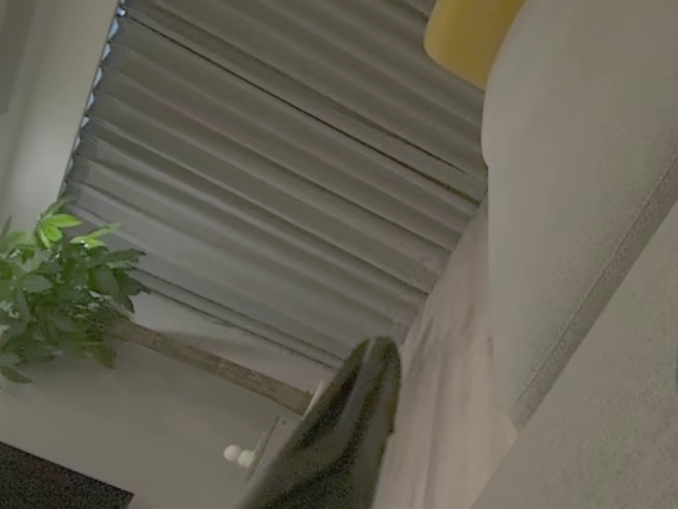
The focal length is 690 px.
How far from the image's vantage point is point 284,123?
400.1cm

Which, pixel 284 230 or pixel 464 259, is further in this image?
pixel 284 230

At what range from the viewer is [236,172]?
415.8 centimetres

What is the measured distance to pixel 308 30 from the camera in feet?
12.475

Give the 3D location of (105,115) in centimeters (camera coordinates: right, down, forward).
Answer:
(-119.8, -73.1, 418.7)

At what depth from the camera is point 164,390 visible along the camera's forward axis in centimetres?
376.3

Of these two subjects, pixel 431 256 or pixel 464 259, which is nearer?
pixel 464 259

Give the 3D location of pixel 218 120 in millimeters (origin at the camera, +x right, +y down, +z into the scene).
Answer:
(-613, -709, 4071)

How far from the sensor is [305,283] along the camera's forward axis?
4.314 metres

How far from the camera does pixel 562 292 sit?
2.042 feet

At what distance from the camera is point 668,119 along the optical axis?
1.810 ft

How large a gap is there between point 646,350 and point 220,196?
3999mm

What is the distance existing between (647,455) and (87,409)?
11.529 feet

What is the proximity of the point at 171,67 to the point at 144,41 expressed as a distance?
174 mm

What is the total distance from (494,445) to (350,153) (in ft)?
8.297

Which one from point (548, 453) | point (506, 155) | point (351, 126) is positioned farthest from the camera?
point (351, 126)

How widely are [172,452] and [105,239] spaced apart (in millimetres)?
1134

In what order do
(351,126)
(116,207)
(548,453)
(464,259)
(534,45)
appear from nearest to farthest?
(548,453) → (534,45) → (464,259) → (351,126) → (116,207)

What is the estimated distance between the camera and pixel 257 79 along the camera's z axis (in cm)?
394.2

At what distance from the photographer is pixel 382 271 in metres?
4.198

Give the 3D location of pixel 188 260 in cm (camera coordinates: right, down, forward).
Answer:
(-84.4, 4.8, 440.9)

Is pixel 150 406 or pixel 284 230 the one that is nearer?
pixel 150 406

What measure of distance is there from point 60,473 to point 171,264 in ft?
5.319
